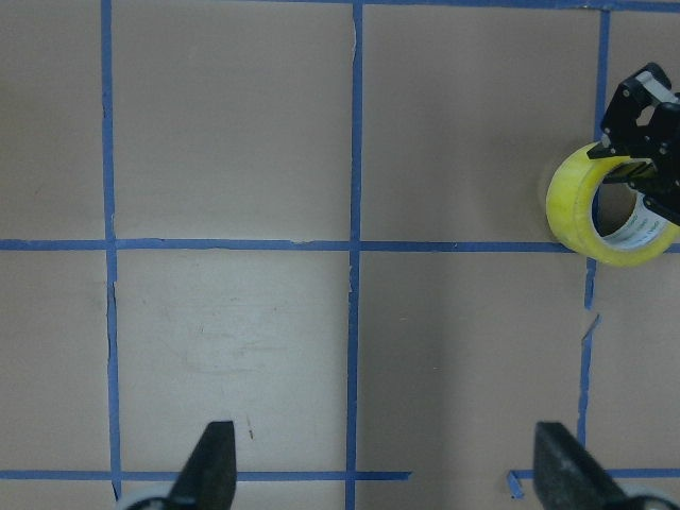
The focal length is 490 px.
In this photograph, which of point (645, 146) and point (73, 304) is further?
point (73, 304)

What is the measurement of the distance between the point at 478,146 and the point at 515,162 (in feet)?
0.134

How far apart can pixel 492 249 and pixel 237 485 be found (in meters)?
0.357

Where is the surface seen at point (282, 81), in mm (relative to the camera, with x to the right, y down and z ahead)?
(-59, -171, 478)

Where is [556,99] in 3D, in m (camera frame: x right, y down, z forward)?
(0.211, -0.156, 0.487)

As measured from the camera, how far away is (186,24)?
0.471m

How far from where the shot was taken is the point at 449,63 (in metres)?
0.481

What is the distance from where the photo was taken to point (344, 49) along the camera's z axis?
1.566ft

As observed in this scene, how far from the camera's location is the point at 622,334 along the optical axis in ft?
1.668

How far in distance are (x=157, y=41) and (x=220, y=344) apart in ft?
0.987

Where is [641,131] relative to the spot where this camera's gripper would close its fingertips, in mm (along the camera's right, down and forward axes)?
(203, -148, 194)

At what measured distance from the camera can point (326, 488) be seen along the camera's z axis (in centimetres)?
51.2

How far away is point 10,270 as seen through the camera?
485 mm

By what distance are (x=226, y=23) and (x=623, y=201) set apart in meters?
0.429

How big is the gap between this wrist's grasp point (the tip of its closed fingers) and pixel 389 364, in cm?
34.9

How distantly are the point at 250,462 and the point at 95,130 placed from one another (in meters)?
0.366

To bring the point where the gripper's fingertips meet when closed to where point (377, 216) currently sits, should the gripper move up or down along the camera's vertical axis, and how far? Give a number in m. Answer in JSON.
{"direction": "up", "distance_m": 0.098}

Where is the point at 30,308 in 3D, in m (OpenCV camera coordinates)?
(-0.310, 0.051, 0.488)

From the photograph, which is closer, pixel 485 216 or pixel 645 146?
pixel 645 146

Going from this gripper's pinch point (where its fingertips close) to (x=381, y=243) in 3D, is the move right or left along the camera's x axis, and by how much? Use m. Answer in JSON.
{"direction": "right", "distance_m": 0.027}

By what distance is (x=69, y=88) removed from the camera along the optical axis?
18.62 inches

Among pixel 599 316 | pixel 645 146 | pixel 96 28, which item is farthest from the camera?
pixel 599 316

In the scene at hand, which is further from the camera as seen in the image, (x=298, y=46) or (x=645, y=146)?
(x=298, y=46)

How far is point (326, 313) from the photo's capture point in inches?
19.59

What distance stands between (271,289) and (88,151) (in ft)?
0.728

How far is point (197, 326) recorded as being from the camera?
495 millimetres

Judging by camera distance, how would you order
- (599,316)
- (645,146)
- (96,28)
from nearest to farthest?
1. (645,146)
2. (96,28)
3. (599,316)
